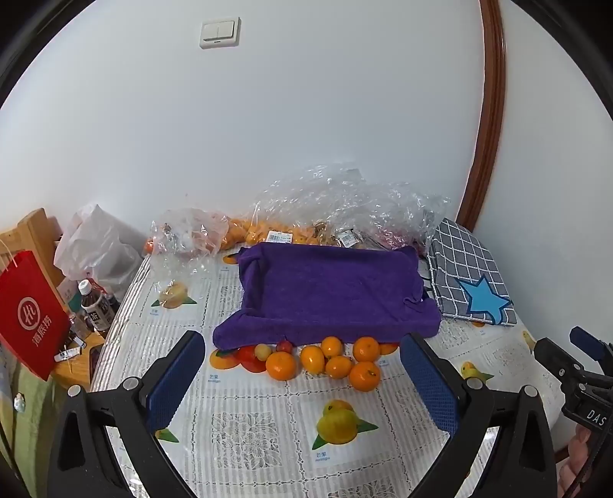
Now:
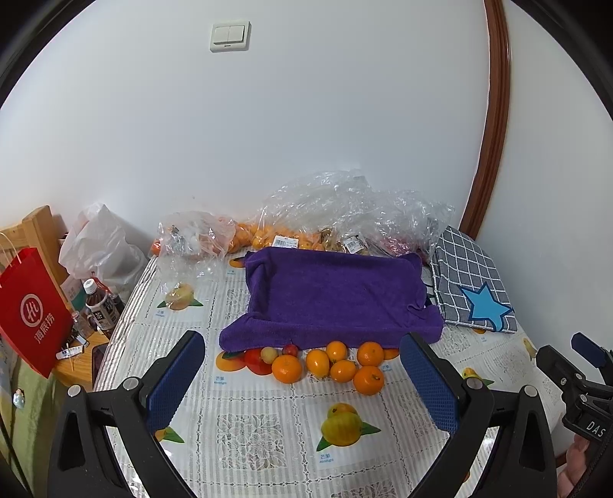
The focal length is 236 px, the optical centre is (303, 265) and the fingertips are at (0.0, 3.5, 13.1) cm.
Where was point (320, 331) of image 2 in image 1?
[315, 327]
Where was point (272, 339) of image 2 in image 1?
[265, 336]
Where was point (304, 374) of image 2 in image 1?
[299, 371]
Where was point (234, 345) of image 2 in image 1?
[228, 342]
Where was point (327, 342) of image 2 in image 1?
[322, 338]
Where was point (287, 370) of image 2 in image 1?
[281, 367]
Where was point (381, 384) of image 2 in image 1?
[377, 380]
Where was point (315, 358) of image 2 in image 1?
[310, 354]
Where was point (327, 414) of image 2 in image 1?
[323, 411]
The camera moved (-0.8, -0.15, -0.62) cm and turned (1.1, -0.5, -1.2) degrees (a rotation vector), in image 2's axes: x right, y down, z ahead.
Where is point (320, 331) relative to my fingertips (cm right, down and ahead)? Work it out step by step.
Match in image 1: (315, 327)
Lens distortion: small
Without the rotation = (315, 327) rotated by (-1.1, 0.5, 1.2) degrees = (316, 332)
Parallax in x = 316 - 320 = -4 px, too small to triangulate
Depth ~ 33.5 cm
Right of the camera ~ 2.6 cm
Down from the camera ~ 9.6 cm
Offset = (right, down, depth) - fingertips = (2.6, 9.6, 33.5) - (0.0, 3.5, 13.1) = (2.6, 6.1, 20.4) cm
If I closed now, would that point be between the fingertips? no
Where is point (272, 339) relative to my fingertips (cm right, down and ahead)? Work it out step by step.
Match in image 1: (265, 336)
Lens distortion: small
Without the rotation = (265, 336) rotated by (-1.1, 0.5, 1.2) degrees = (265, 340)
Parallax in x = 265 - 272 = -7 px, too small to triangulate
Depth ~ 33.5 cm
Right of the camera ~ -4.6 cm
Down from the camera ~ 10.9 cm
Offset = (right, down, depth) - fingertips = (-4.6, 10.9, 33.5) - (0.0, 3.5, 13.1) = (-4.6, 7.4, 20.4) cm
If I closed now, would that point be between the fingertips? no
